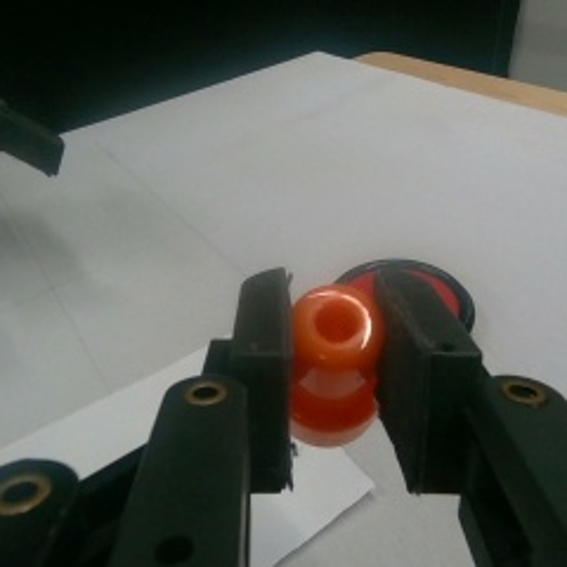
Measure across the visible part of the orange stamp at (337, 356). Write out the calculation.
Physical size ≈ 3.1 cm
Opposite edges: (335, 446), (340, 285)
Size in the image = √((340 - 335)² + (446 - 285)²) = 161 px
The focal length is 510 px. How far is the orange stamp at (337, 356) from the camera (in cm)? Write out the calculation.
Depth = focal length × physical size / size in the image = 510 × 3.1 / 161 = 9.8 cm
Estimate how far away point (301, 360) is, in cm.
9.2
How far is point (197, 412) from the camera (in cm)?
6.6
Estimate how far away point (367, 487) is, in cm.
18.0
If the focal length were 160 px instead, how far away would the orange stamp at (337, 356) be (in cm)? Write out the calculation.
Depth = focal length × physical size / size in the image = 160 × 3.1 / 161 = 3.1 cm
